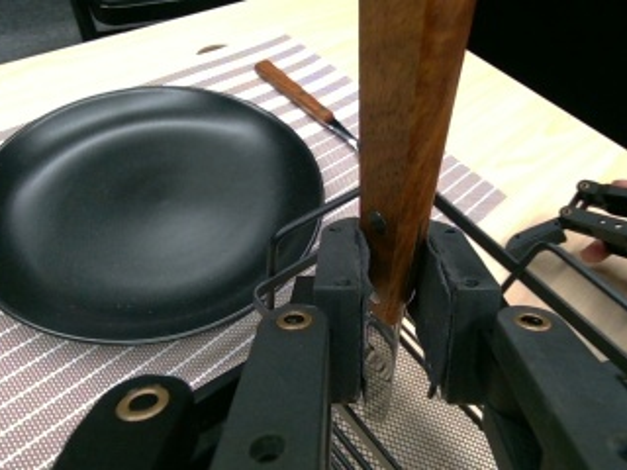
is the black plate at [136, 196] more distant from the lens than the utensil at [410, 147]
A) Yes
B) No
A)
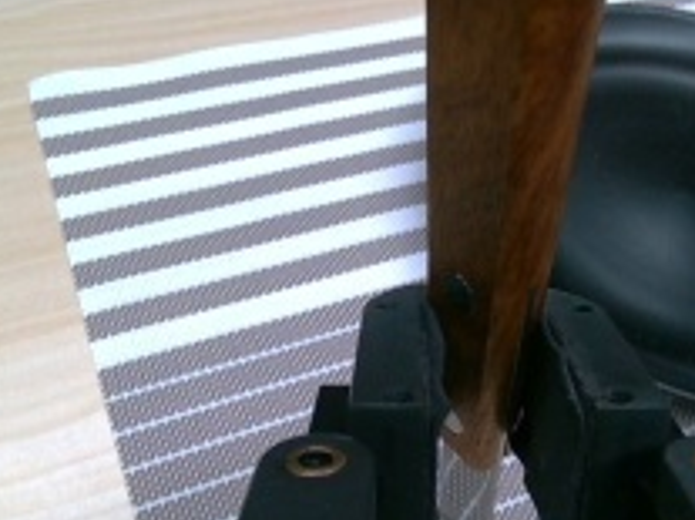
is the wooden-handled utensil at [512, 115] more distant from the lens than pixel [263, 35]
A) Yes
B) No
B)
